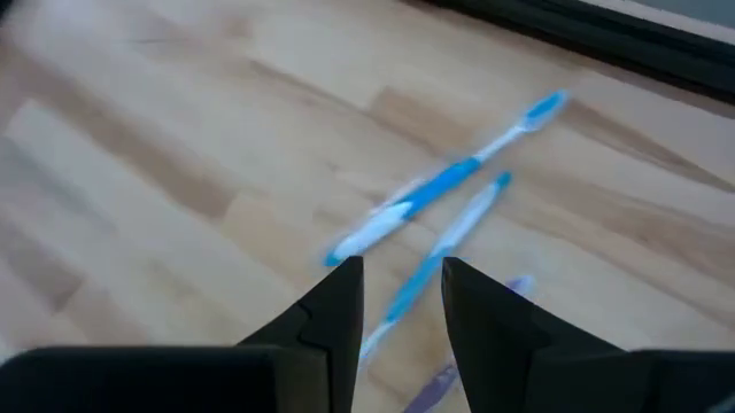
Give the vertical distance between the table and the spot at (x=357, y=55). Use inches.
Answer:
0.0 inches
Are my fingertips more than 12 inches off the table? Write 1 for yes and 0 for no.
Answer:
0
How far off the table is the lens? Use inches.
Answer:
9.4 inches
